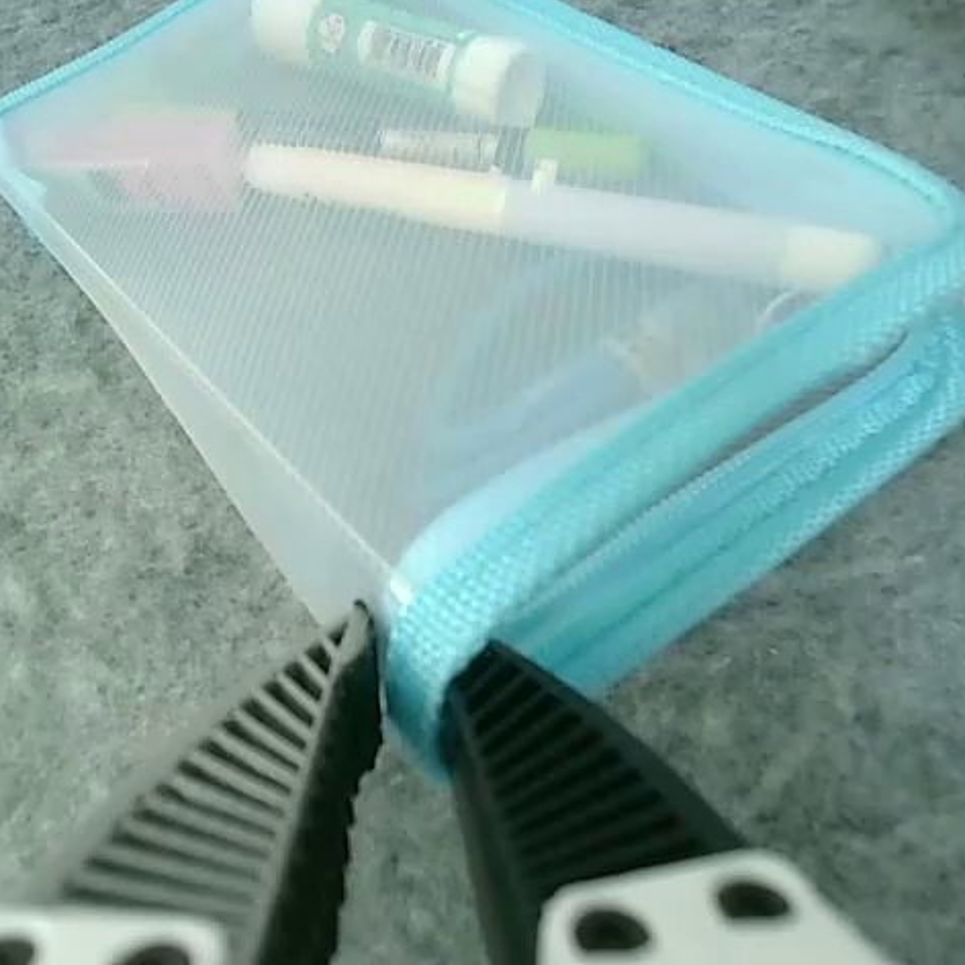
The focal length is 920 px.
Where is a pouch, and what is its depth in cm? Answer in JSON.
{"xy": [536, 326], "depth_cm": 17.2}
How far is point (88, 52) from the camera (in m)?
0.249
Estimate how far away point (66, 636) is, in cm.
18.1
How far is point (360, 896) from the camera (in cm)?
15.3
